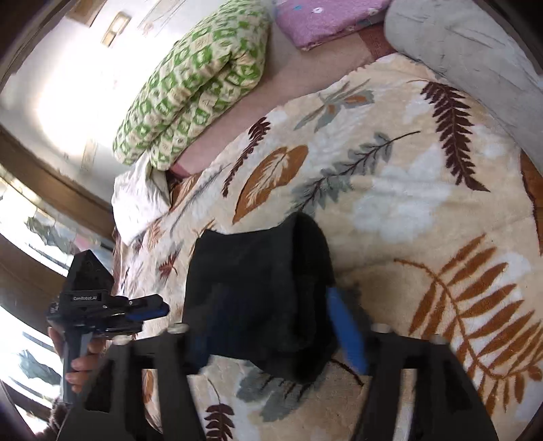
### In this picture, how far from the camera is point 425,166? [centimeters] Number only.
16.4

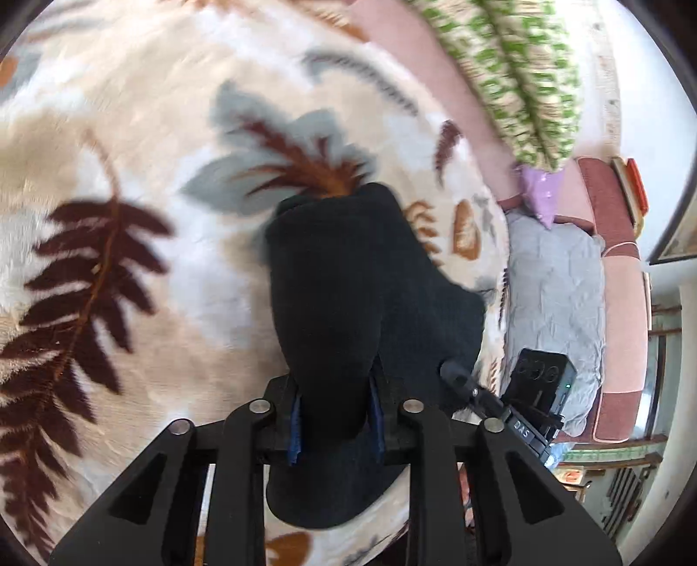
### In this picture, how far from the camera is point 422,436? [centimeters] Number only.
6.4

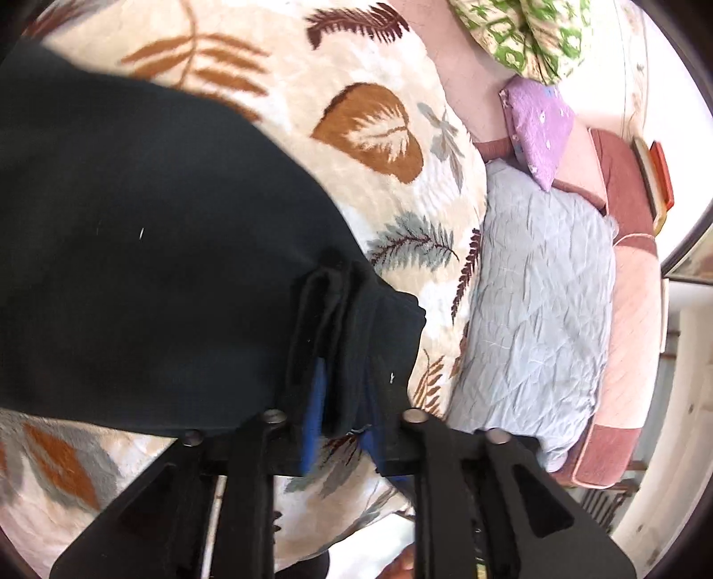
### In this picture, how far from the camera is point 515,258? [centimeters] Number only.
42.1

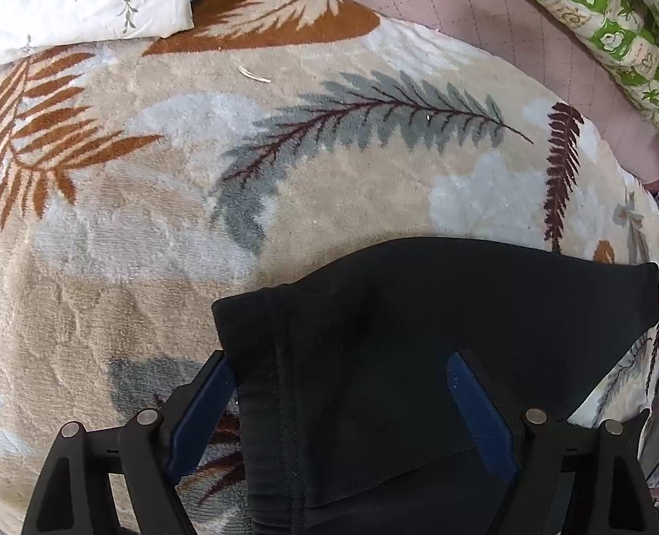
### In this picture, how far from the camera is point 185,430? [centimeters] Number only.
6.9

